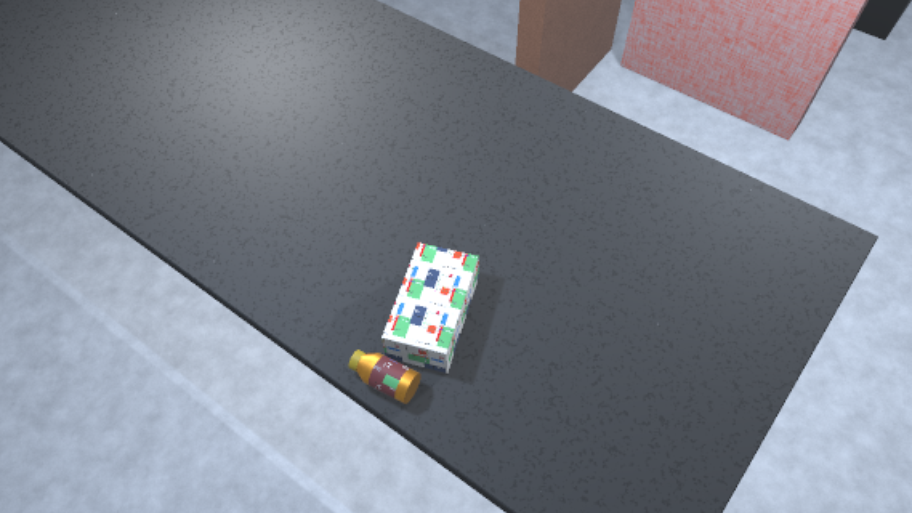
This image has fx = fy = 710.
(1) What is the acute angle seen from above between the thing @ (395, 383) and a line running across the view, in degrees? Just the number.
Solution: 28
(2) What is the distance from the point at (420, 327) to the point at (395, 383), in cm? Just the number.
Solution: 8.7
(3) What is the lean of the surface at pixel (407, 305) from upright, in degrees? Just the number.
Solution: 90
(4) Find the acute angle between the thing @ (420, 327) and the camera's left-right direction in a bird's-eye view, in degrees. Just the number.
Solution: 74
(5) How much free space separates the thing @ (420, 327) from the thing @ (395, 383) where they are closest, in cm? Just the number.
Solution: 0.9
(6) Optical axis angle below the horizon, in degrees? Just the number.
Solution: 56
